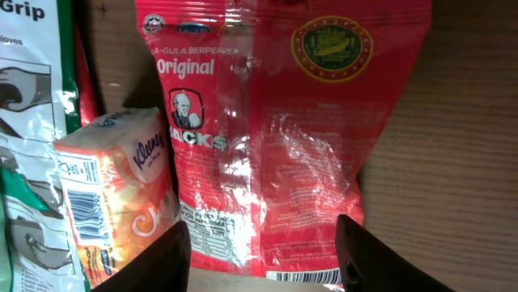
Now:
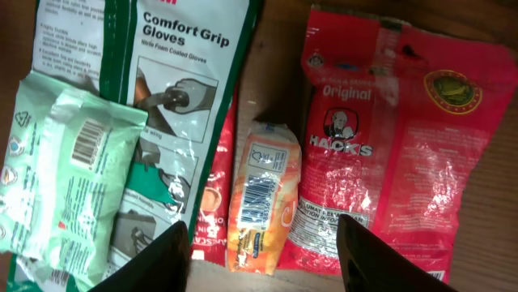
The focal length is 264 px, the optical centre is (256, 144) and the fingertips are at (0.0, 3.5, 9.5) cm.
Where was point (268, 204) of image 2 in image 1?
[102, 219]
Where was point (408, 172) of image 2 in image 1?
[281, 163]
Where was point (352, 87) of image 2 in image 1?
[190, 58]
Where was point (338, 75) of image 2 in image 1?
[174, 42]
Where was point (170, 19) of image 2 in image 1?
out of view
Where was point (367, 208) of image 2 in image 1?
[240, 209]
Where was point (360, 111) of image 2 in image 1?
[203, 91]
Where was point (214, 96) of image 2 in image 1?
[51, 86]
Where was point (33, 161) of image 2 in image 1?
out of view
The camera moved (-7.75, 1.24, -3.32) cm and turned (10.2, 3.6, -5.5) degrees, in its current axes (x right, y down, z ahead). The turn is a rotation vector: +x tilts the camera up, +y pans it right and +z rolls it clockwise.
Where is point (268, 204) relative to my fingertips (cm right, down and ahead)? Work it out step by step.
Match in image 1: (102, 219)
Lens distortion: small
With the camera's turn undone = (102, 219) rotated by (-10.2, -3.6, 5.5) degrees = (58, 259)
Parallax in x = 58 - 268 = -210 px
Pixels from centre = 58 - 256 = -198 px
Depth = (focal length * move right - pixels from centre * move ahead) / parallax = (264 * (-7.75) - (-198) * (-3.32)) / (-210) = (-2046 - 657.36) / (-210) = -2703.36 / (-210) = 12.9 cm
Right of the camera = (x - centre x) * depth / focal length = (268 - 256) * 12.9 / 264 = 0.6 cm
Down from the camera = (y - centre y) * depth / focal length = (204 - 144) * 12.9 / 264 = 2.9 cm
Offset = (right, down, depth) - fingertips = (0.6, 2.9, 12.9) - (0.0, 3.5, 9.5) = (0.6, -0.6, 3.4) cm
If I closed now, would that point be between the fingertips? no
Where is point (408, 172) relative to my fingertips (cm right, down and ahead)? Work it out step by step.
Match in image 1: (281, 163)
Lens distortion: small
With the camera's turn undone = (281, 163) rotated by (-10.2, -3.6, 5.5) degrees = (261, 213)
Parallax in x = 261 - 408 = -147 px
Pixels from centre = 261 - 256 = 5 px
Depth = (focal length * move right - pixels from centre * move ahead) / parallax = (264 * (-7.75) - 5 * (-3.32)) / (-147) = (-2046 - (-16.6)) / (-147) = -2029.4 / (-147) = 13.8 cm
Right of the camera = (x - centre x) * depth / focal length = (408 - 256) * 13.8 / 264 = 7.9 cm
Down from the camera = (y - centre y) * depth / focal length = (172 - 144) * 13.8 / 264 = 1.5 cm
Offset = (right, down, depth) - fingertips = (7.9, 1.5, 13.8) - (0.0, 3.5, 9.5) = (7.9, -2.0, 4.3) cm
If I closed now, would that point be between the fingertips? no
